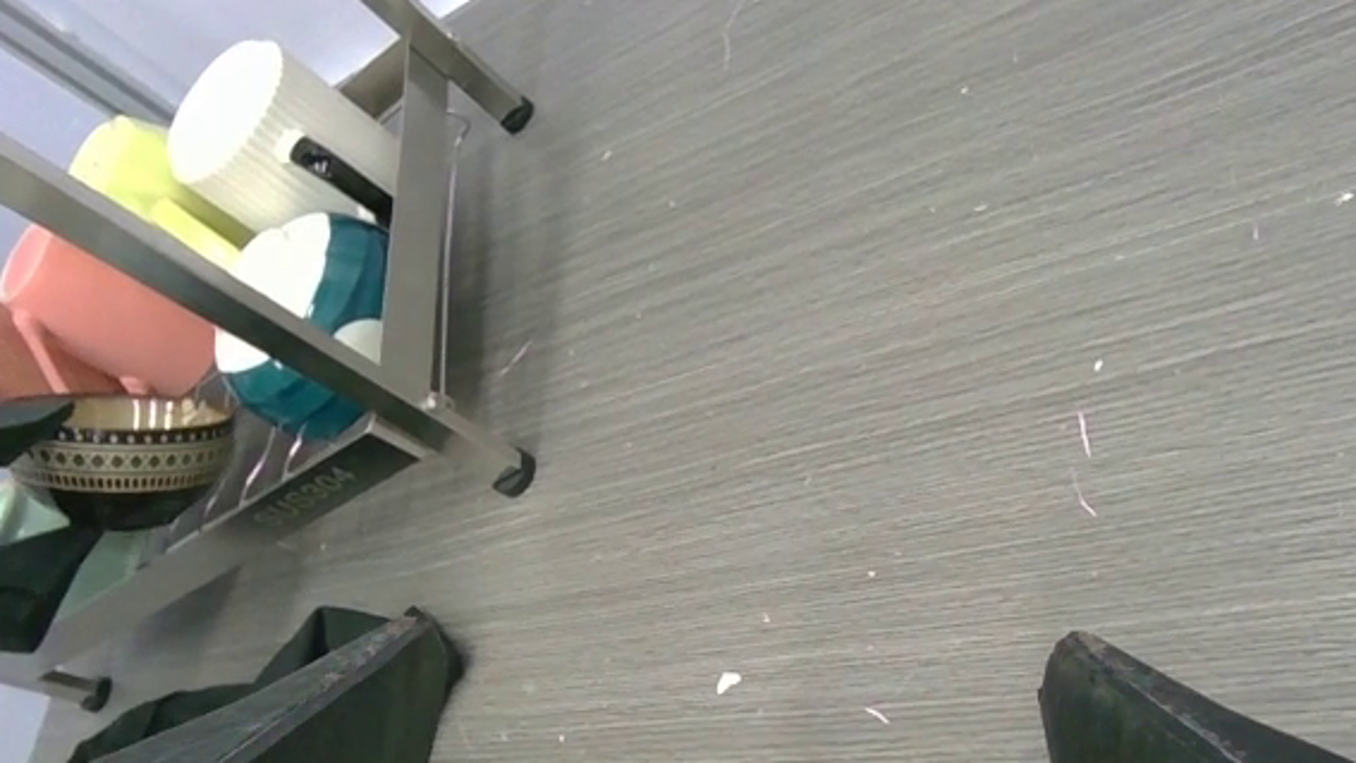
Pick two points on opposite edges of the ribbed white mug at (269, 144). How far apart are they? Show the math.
Real size ≈ 11.0 cm
Edge pixels: (194, 84), (358, 214)
Size in pixels = √((358 - 194)² + (214 - 84)²) = 209 px
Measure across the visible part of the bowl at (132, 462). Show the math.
Real size ≈ 7.1 cm
Edge pixels: (123, 395), (123, 529)
Size in pixels = 529 - 395 = 134 px
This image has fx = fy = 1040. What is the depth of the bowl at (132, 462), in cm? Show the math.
Distance = focal length · real size / size in pixels = 1040 · 7.1 / 134 = 55.1 cm
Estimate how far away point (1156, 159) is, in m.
0.360
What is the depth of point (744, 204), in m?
0.479
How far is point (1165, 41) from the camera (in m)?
0.376
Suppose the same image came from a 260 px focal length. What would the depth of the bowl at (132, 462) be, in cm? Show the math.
Distance = focal length · real size / size in pixels = 260 · 7.1 / 134 = 13.8 cm
